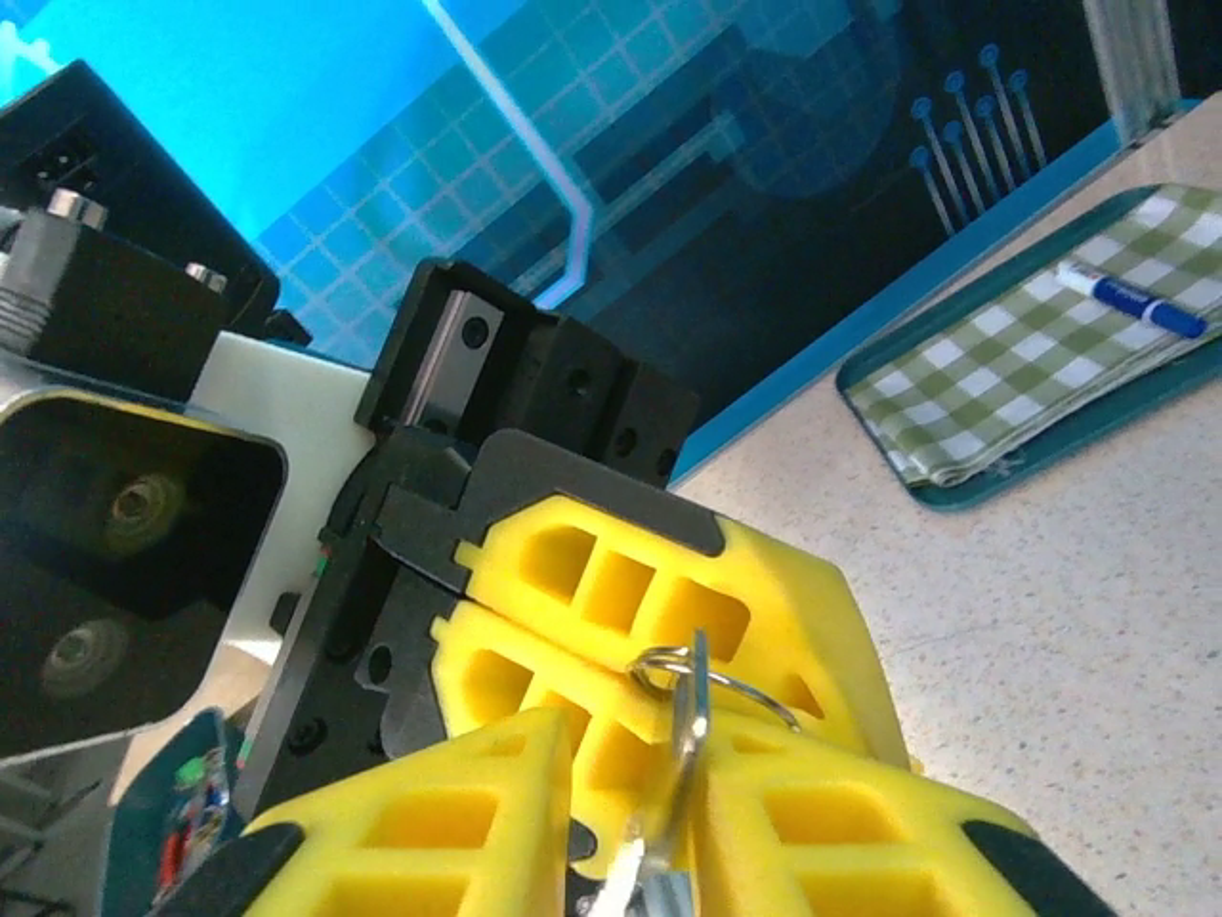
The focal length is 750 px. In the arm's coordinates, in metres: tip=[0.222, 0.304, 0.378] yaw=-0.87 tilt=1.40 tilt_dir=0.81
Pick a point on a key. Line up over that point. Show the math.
Key: at (690, 719)
Going straight down, the gripper lands at: (643, 759)
Gap right in the picture: about 0.013 m
Gap up in the picture: about -0.006 m (measured parallel to the ground, though from here the point appears above the landing spot)
Picture right, in the arm's axes = (cos(yaw), sin(yaw)) = (cos(-0.87), sin(-0.87)) = (0.645, -0.764)
Picture up, in the arm's axes = (-sin(yaw), cos(yaw)) = (0.764, 0.645)
Move = gap right * picture right + gap up * picture up = 0.013 * (0.645, -0.764) + (-0.006) * (0.764, 0.645) = (0.004, -0.014) m
New position = tip + move = (0.222, 0.304) + (0.004, -0.014) = (0.226, 0.290) m
Length of the move = sqrt(0.004^2 + (-0.014)^2) = 0.015 m
Lined up before moving (within 0.02 m)? 0.015 < 0.02, so yes
